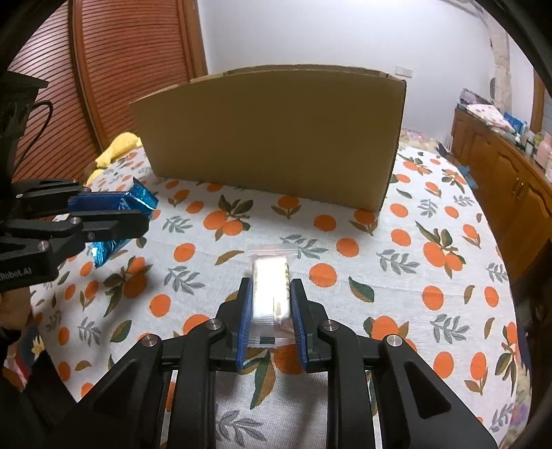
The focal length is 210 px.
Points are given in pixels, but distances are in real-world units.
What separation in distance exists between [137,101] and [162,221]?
154 mm

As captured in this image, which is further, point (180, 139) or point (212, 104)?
point (180, 139)

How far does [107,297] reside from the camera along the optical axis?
134 mm

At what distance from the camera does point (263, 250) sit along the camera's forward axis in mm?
160

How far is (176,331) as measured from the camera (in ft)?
0.383

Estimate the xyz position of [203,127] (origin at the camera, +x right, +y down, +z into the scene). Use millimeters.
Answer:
(-70, -96, 185)

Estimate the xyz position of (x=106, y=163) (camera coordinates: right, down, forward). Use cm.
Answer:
(-54.6, -20.2, 50.6)

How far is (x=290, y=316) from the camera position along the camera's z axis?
103 mm

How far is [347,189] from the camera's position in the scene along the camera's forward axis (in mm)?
180

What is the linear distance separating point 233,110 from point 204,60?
2246 millimetres

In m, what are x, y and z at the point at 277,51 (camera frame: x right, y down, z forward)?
(0.026, -1.600, 1.484)

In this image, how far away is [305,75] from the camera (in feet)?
0.399

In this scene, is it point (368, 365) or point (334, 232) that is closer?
point (368, 365)

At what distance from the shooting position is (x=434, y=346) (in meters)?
0.091

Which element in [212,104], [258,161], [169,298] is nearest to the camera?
[169,298]

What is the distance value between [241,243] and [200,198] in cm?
8.6

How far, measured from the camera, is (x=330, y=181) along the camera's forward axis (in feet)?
0.594

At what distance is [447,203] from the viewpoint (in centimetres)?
18.8

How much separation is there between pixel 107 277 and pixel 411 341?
24.9 centimetres

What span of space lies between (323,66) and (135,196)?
1.131 ft

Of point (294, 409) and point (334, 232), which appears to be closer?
point (294, 409)

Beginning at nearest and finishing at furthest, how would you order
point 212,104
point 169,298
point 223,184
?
point 169,298, point 212,104, point 223,184

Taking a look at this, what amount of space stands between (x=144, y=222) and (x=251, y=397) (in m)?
0.119
